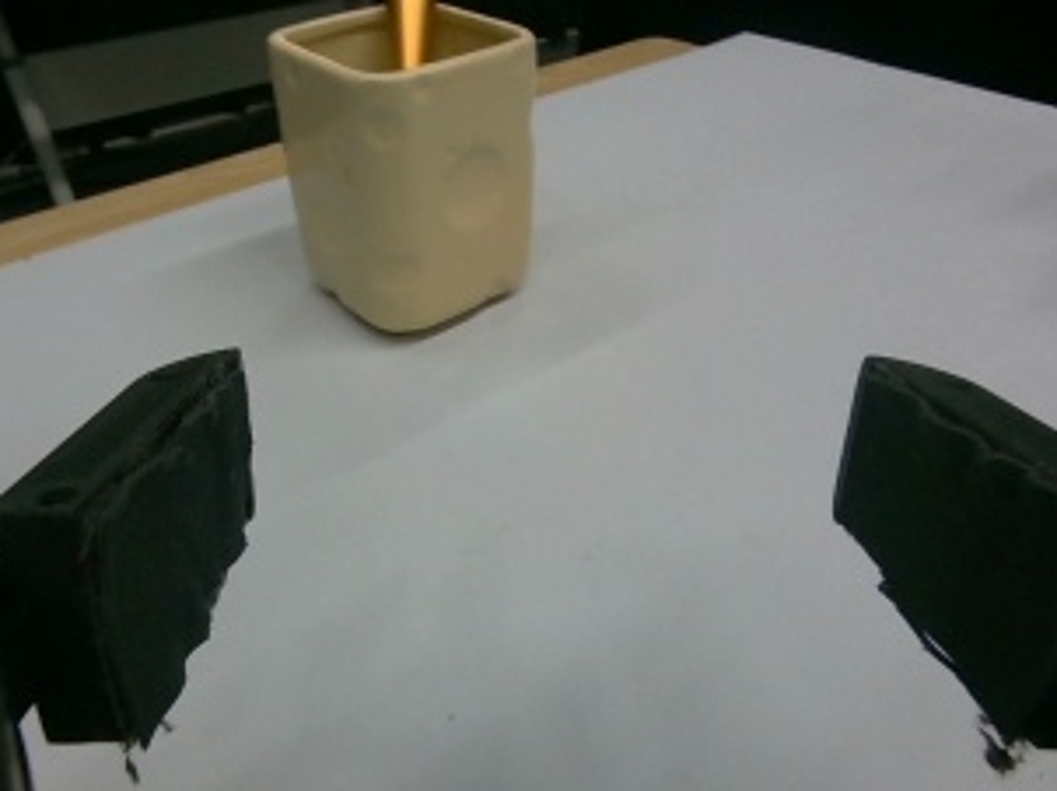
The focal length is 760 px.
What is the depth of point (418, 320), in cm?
31.2
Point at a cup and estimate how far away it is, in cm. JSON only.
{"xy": [407, 141], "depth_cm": 26.3}
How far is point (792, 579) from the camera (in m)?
0.23
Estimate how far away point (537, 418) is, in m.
0.28
